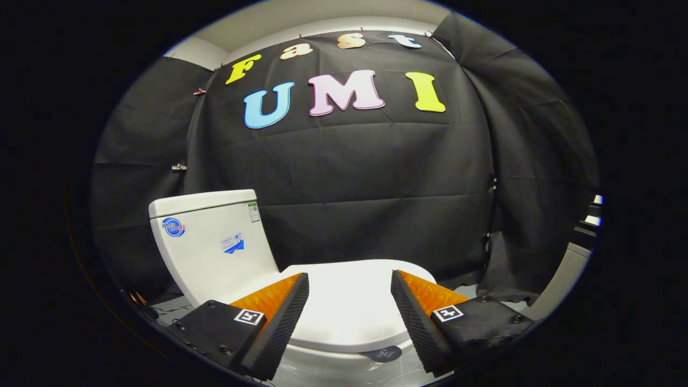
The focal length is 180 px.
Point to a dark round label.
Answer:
[384, 353]

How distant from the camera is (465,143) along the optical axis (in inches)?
27.03

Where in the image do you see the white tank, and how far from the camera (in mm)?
[212,242], 326 mm

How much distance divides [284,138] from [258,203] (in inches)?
15.33

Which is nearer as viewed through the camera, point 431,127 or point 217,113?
point 431,127

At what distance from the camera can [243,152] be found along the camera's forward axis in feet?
2.556

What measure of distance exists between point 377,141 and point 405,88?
38.7 centimetres

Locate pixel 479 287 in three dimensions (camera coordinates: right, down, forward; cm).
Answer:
(74.6, 56.5, 66.8)

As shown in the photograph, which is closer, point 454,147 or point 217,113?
point 454,147

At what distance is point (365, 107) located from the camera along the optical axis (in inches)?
28.14

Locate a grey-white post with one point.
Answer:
(561,279)

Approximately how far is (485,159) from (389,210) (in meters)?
0.605

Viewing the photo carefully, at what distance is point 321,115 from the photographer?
2.411 feet

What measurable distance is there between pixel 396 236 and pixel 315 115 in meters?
0.751

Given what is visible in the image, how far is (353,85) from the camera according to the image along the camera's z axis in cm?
70.5

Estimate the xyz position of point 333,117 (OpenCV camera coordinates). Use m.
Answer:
(-0.070, -0.440, 0.732)

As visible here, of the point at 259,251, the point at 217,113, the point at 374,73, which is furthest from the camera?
the point at 217,113

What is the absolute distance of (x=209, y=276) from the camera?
0.282 meters

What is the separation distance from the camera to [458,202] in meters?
0.722

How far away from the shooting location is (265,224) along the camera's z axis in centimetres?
80.6
